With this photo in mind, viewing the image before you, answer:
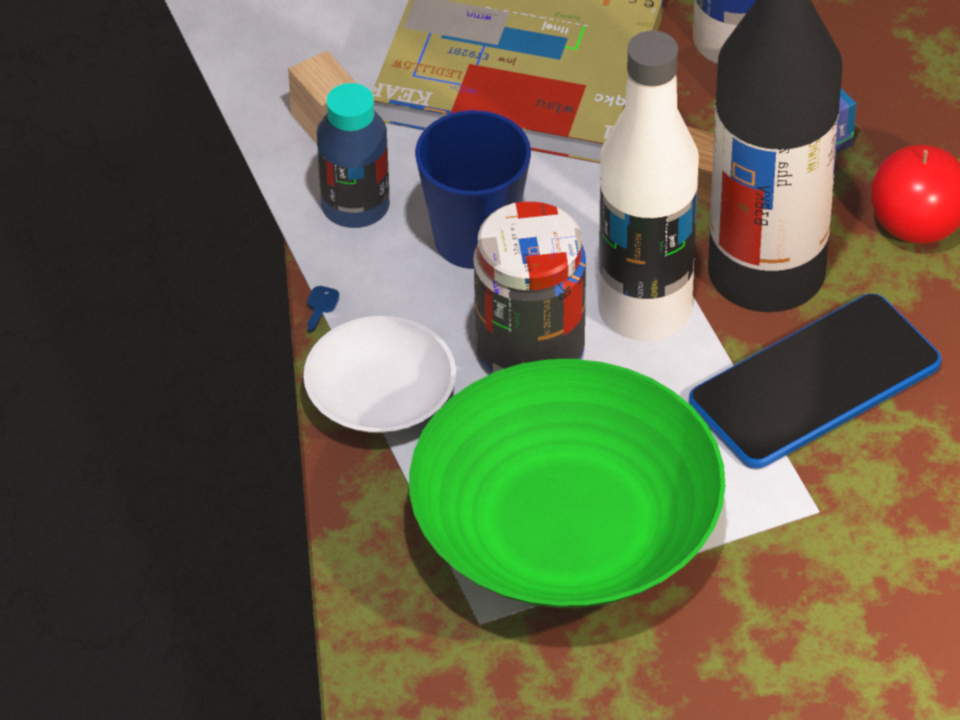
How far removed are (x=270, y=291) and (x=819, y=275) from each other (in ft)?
3.43

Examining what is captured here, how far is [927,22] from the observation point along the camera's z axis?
2.72 m

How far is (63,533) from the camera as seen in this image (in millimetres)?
3339

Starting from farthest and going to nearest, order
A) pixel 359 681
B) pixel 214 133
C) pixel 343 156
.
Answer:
pixel 214 133
pixel 343 156
pixel 359 681

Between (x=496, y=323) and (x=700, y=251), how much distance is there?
0.18 m

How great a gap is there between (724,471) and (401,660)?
8.92 inches

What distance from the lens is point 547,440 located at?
2469 mm

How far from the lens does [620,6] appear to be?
8.855 feet

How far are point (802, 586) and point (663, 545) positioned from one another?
87 millimetres

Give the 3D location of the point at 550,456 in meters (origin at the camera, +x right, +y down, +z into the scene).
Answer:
(0.043, 0.060, 2.465)

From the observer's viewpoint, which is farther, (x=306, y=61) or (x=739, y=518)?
(x=306, y=61)

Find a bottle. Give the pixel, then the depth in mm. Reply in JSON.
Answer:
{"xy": [353, 158], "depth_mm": 2547}

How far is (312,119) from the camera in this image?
8.637 feet

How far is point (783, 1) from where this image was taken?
236.9cm

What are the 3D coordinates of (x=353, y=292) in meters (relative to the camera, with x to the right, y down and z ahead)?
(-0.081, -0.043, 2.561)

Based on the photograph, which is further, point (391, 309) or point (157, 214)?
point (157, 214)

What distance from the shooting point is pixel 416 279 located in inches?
101.07

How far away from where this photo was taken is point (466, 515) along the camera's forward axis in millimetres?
2429
